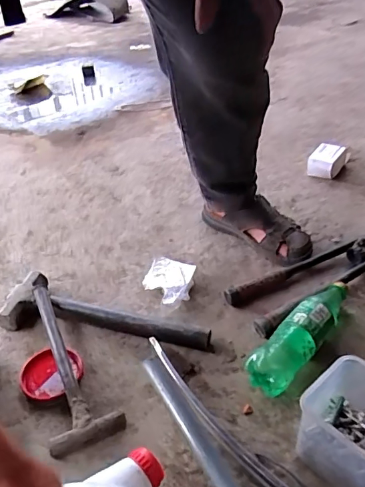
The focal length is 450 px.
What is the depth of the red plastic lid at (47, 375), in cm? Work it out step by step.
Edges: (19, 374), (83, 374)
Physical span across the view: about 9.7 cm
Span in pixels = 83 - 19 = 64 px
Depth = focal length * physical span / span in pixels = 450 * 9.7 / 64 = 68.2 cm
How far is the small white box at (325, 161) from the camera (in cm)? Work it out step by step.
Edges: (307, 159), (348, 159)
Physical span across the view: about 10.1 cm
Span in pixels = 348 - 307 = 41 px
Depth = focal length * physical span / span in pixels = 450 * 10.1 / 41 = 110.9 cm
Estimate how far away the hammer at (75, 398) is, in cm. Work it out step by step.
Edges: (41, 273), (61, 458)
Physical span across the view: about 29.1 cm
Span in pixels = sqrt((61 - 41)^2 + (458 - 273)^2) = 186 px
Depth = focal length * physical span / span in pixels = 450 * 29.1 / 186 = 70.4 cm
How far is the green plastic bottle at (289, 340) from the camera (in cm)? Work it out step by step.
Edges: (341, 282), (255, 387)
Physical span across the view: about 20.4 cm
Span in pixels = sqrt((341 - 255)^2 + (387 - 282)^2) = 136 px
Depth = focal length * physical span / span in pixels = 450 * 20.4 / 136 = 67.5 cm
